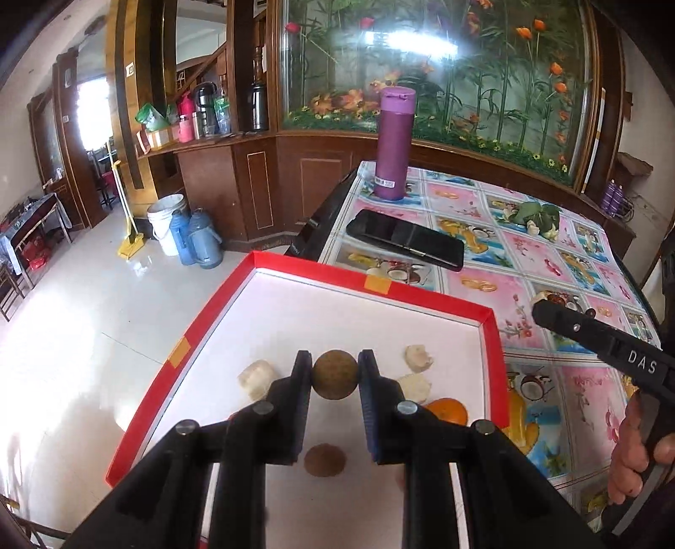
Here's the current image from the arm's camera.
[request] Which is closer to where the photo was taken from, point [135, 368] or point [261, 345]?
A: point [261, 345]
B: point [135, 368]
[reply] A: point [261, 345]
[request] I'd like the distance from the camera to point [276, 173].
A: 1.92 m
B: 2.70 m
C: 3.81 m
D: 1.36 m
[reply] D: 1.36 m
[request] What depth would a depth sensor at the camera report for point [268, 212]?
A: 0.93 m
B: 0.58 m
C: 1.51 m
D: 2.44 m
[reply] C: 1.51 m
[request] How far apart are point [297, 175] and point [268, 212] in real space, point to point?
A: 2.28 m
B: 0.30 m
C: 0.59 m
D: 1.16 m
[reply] B: 0.30 m
